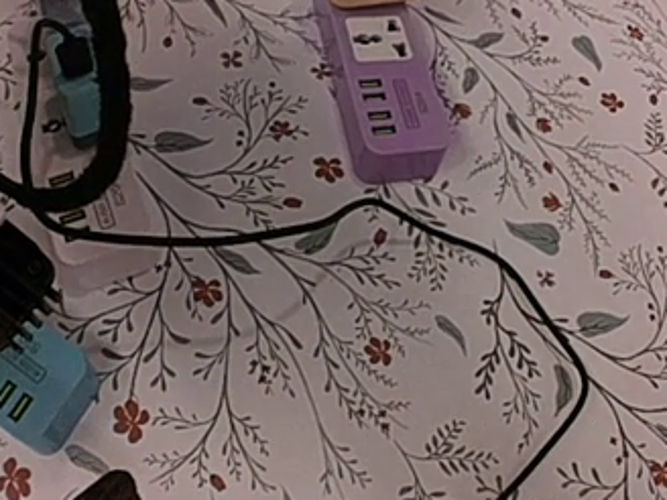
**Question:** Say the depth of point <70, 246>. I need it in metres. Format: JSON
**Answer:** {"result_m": 0.306}

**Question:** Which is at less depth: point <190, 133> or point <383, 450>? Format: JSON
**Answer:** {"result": "point <383, 450>"}

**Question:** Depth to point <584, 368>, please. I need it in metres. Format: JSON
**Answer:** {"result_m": 0.343}

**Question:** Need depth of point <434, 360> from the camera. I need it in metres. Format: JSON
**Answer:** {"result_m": 0.337}

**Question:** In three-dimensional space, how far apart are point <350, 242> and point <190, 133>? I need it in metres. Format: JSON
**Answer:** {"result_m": 0.108}

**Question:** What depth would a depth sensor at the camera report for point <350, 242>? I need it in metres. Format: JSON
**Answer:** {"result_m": 0.359}

